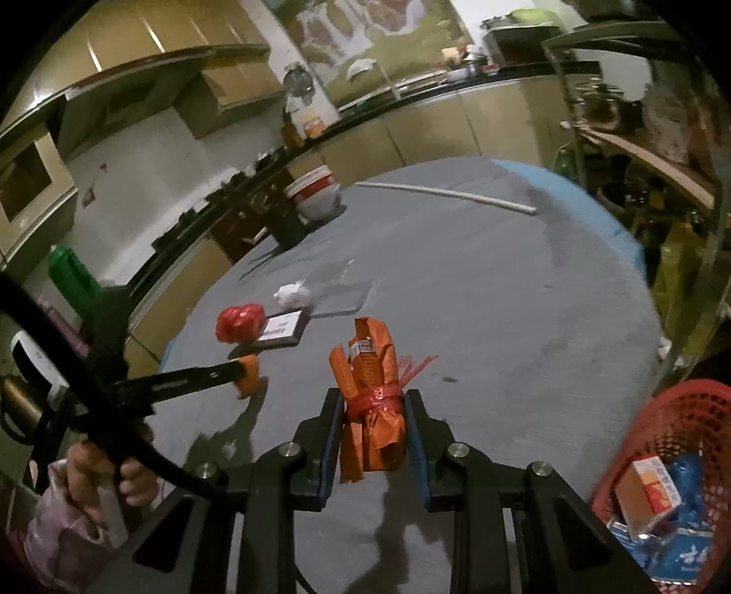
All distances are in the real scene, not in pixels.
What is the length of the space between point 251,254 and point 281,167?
2.174 ft

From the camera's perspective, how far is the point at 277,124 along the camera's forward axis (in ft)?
5.683

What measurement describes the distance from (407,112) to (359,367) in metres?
1.519

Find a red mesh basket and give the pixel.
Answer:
(675, 425)

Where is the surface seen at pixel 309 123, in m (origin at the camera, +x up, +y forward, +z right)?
(1.483, 1.688, -0.447)

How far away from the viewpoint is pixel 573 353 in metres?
0.163

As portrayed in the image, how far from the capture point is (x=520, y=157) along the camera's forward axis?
1150 mm

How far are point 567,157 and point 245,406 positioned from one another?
1.630 meters

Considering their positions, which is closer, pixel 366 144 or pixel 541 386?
pixel 541 386

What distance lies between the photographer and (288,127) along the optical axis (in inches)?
66.15

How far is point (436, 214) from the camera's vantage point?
0.396m

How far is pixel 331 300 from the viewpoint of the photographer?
358mm

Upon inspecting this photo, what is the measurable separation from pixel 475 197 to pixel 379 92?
1.800 m

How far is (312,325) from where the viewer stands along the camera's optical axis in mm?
339

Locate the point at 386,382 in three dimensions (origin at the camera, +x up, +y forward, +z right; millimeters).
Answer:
(-26, 116, 7)

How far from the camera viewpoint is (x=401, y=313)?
11.07 inches

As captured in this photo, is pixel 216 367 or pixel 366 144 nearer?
pixel 216 367

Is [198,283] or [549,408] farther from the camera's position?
[198,283]
